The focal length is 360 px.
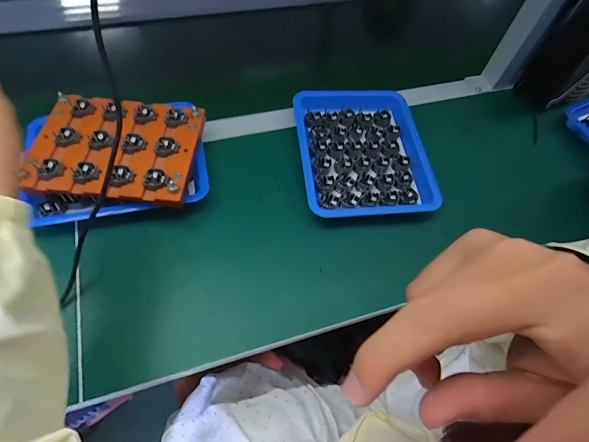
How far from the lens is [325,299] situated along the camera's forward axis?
0.467m

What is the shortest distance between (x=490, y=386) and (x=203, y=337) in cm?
38.7

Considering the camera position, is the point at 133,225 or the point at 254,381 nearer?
the point at 133,225

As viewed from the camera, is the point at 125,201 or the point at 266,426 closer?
the point at 125,201

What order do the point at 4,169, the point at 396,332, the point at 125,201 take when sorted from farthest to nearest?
the point at 125,201, the point at 4,169, the point at 396,332

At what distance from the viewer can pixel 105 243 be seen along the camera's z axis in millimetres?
436

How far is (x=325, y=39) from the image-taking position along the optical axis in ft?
4.181

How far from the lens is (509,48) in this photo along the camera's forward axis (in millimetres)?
624

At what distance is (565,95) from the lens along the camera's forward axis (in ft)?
1.969

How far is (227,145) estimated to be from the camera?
497 millimetres

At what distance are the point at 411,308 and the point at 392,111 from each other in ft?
1.598

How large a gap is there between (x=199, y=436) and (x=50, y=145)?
41.2cm

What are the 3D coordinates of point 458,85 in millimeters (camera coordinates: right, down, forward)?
(302, -249, 655)

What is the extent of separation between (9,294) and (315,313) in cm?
32.3

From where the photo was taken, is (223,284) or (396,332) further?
(223,284)

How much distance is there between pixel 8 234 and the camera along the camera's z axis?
24.2cm

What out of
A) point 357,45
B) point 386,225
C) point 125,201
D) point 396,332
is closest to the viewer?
point 396,332

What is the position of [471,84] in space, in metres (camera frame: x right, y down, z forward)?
(0.316, -0.245, 0.637)

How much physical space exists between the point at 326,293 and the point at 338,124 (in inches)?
9.80

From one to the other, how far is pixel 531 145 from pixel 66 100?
2.432ft

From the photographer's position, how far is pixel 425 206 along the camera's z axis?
1.481ft

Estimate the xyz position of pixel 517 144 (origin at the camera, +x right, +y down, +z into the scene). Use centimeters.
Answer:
(41.1, -14.0, 65.5)

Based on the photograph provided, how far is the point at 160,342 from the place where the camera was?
0.445m
